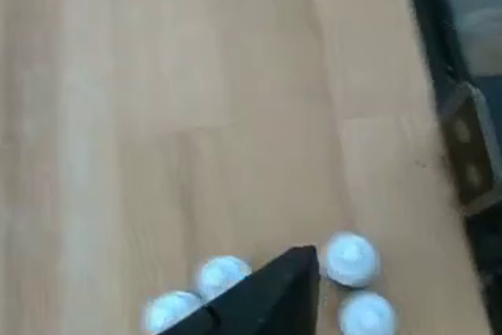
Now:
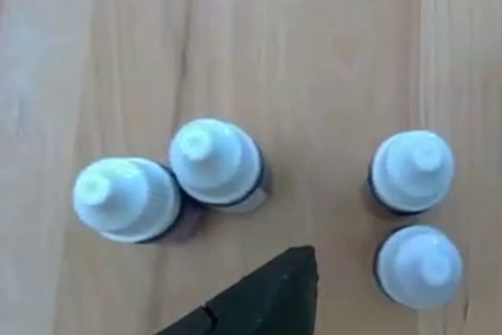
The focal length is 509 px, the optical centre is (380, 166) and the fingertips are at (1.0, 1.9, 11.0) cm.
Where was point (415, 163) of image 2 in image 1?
[345, 259]
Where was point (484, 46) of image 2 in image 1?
[388, 157]
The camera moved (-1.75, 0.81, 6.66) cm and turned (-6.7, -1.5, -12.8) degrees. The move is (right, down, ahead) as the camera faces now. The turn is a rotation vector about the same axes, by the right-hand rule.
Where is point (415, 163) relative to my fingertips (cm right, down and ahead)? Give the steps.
Same point in image 1: (345, 259)
Lens distortion: small
With the camera's turn undone = (345, 259) rotated by (6.7, 1.5, 12.8) degrees = (346, 190)
Parallax in x = 346 - 415 = -69 px
Pixels from centre = 346 - 380 = -34 px
Depth = (focal length * move right - pixels from centre * move ahead) / parallax = (509 * (-1.75) - (-34) * 6.66) / (-69) = (-890.75 - (-226.44)) / (-69) = -664.31 / (-69) = 9.6 cm
Right of the camera = (x - centre x) * depth / focal length = (415 - 380) * 9.6 / 509 = 0.7 cm
Down from the camera = (y - centre y) * depth / focal length = (163 - 166) * 9.6 / 509 = -0.1 cm
From the fingertips = (right, down, depth) - fingertips = (0.7, -0.1, 9.6) - (1.0, 1.9, 11.0) = (-0.3, -2.0, -1.4) cm
If I closed now, would that point be between the fingertips? no
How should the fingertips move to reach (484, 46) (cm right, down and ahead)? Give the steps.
Same point in image 1: (388, 157)
Lens distortion: small
With the camera's turn undone = (388, 157) rotated by (6.7, 1.5, 12.8) degrees = (410, 101)
Parallax in x = 410 - 484 = -74 px
Pixels from centre = 410 - 380 = 30 px
Depth = (focal length * move right - pixels from centre * move ahead) / parallax = (509 * (-1.75) - 30 * 6.66) / (-74) = (-890.75 - 199.8) / (-74) = -1090.55 / (-74) = 14.7 cm
Right of the camera = (x - centre x) * depth / focal length = (484 - 380) * 14.7 / 509 = 3.0 cm
Down from the camera = (y - centre y) * depth / focal length = (46 - 166) * 14.7 / 509 = -3.5 cm
From the fingertips = (right, down, depth) - fingertips = (3.0, -3.5, 14.7) - (1.0, 1.9, 11.0) = (2.0, -5.4, 3.7) cm
If I closed now, would that point be between the fingertips? no
